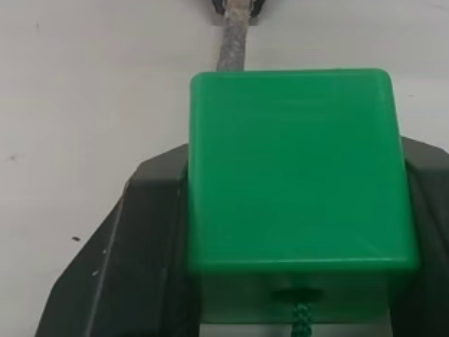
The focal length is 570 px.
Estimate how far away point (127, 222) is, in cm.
6.8
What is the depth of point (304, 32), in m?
0.119
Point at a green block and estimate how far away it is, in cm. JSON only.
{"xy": [300, 203], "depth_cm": 7.1}
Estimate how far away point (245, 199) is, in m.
0.072
